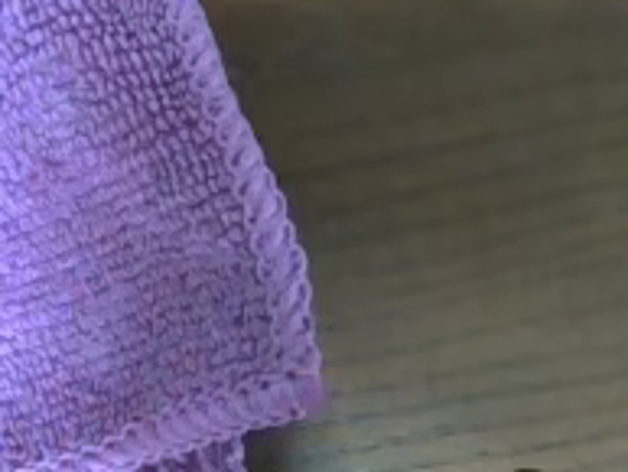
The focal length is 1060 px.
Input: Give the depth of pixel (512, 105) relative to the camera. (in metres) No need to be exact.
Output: Approx. 0.15 metres
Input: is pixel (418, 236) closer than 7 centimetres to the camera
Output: Nope
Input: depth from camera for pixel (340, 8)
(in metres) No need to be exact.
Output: Approx. 0.15 metres
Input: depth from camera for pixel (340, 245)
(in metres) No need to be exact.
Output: Approx. 0.15 metres
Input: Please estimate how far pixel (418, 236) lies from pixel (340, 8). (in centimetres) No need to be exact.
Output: Approx. 3 centimetres
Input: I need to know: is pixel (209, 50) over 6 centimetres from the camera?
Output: Yep
